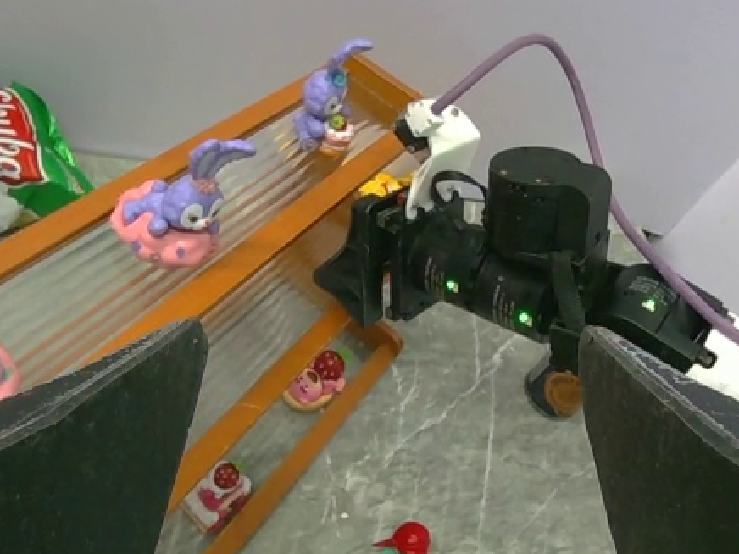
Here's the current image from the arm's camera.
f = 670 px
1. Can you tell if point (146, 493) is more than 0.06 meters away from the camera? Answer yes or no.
yes
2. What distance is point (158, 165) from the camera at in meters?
approx. 0.437 meters
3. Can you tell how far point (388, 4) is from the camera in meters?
approx. 0.717 meters
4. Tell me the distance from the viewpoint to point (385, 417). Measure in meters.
approx. 0.718 meters
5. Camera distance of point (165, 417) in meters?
approx. 0.131 meters
